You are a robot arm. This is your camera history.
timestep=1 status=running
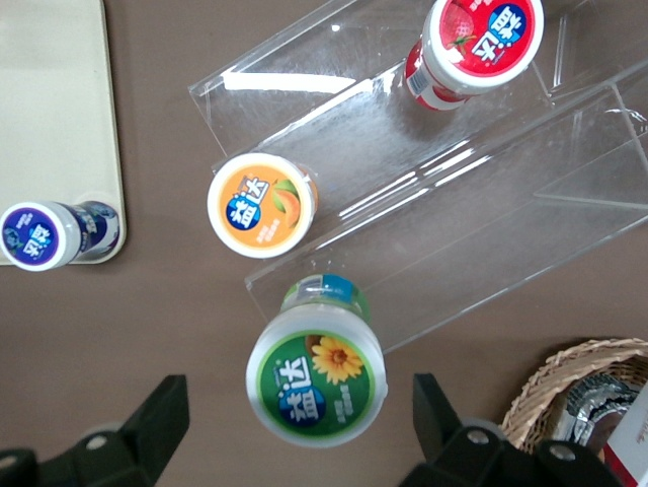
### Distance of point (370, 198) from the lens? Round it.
37 centimeters.

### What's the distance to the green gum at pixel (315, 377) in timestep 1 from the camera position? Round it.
15 centimeters.

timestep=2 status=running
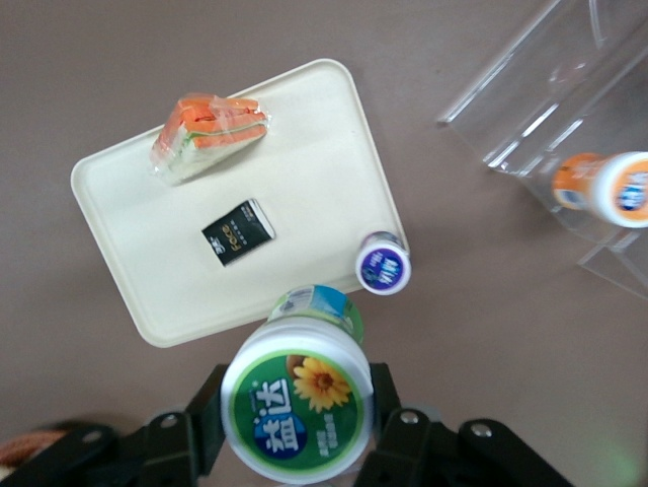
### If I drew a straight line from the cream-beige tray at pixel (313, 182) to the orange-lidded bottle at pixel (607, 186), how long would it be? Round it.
29 centimeters.

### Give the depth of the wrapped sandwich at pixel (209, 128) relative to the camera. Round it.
38 centimeters.

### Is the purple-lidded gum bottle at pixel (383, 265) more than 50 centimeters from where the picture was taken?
No.

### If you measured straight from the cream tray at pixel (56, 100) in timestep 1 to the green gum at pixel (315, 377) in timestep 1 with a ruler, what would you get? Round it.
38 centimeters.

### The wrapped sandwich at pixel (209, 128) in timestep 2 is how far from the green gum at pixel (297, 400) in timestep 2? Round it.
32 centimeters.

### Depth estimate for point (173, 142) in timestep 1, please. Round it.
37 centimeters.

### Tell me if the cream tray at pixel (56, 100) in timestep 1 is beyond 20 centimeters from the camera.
Yes.

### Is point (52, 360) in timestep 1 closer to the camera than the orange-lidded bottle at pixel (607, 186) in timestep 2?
No.

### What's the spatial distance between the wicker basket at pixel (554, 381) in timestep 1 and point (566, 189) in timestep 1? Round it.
20 centimeters.

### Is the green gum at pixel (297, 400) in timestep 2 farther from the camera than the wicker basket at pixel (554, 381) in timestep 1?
No.

